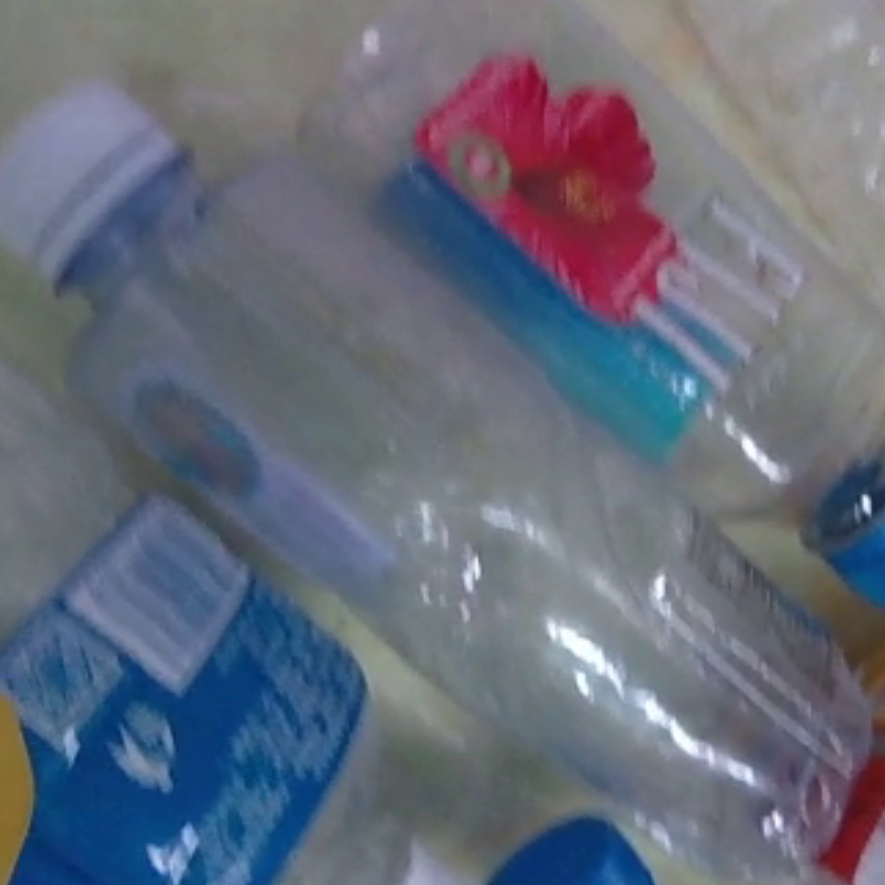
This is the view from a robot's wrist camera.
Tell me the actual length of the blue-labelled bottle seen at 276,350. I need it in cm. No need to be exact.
18 cm

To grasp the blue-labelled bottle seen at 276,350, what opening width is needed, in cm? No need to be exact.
5 cm

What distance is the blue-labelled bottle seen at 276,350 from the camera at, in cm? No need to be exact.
17 cm

